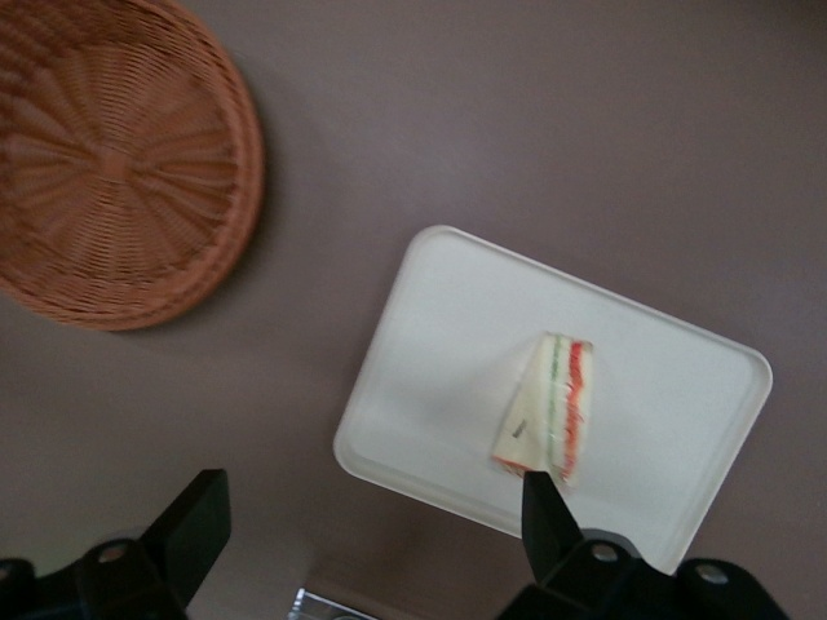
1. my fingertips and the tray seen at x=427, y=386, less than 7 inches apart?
no
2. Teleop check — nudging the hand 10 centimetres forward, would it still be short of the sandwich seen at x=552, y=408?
yes
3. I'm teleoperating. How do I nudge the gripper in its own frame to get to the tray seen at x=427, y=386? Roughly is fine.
The hand-frame displacement from the fingertips to the tray seen at x=427, y=386 is 2 centimetres to the right, 7 centimetres down and 33 centimetres forward.
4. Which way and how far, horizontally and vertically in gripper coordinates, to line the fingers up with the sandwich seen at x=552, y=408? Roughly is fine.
The gripper should go 15 centimetres to the right and 9 centimetres down.
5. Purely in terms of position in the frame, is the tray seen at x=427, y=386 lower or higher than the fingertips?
The tray seen at x=427, y=386 is higher in the frame.
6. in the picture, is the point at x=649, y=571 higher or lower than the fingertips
In the picture, the point at x=649, y=571 appears lower than the fingertips.
